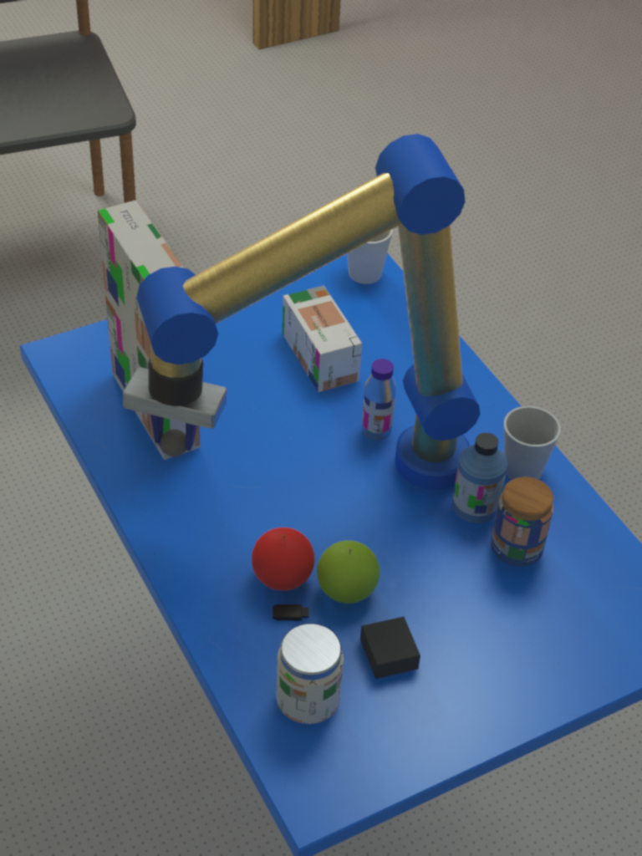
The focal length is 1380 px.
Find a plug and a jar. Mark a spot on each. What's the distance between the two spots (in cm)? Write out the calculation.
Plug: at (289, 612), depth ≈ 173.0 cm
Jar: at (309, 674), depth ≈ 155.4 cm
Offset in the image plane ≈ 5.3 cm
Depth offset = 173.0 − 155.4 = 17.6 cm
Total distance = √(offset in the image plane² + depth offset²) = √(5.3² + 17.6²) = 18.4 cm
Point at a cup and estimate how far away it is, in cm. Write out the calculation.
Location: (529, 440)
Edges: (504, 443), (555, 443)
Apparent size = 555 − 504 = 51 px
Physical size ≈ 6.8 cm
Distance = focal length × physical size ÷ apparent size = 1380 × 6.8 ÷ 51 = 184.0 cm
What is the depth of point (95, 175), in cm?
351.9
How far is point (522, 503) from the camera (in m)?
1.740
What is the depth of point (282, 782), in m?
1.573
